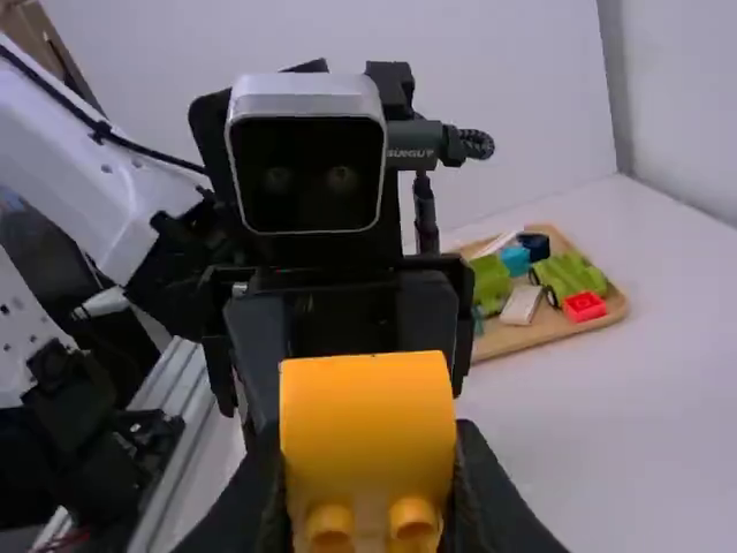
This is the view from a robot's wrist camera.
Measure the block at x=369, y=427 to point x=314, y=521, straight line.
Roughly 0.020 m.
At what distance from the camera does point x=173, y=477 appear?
Roughly 0.462 m.
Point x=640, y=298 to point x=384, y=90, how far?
Roughly 0.462 m.
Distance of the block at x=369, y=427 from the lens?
Roughly 0.080 m.
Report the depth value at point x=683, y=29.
Roughly 0.557 m.
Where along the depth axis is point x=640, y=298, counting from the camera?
Roughly 0.487 m.
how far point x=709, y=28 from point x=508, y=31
Roughly 0.261 m.
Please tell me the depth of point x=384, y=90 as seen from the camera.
Roughly 0.135 m.
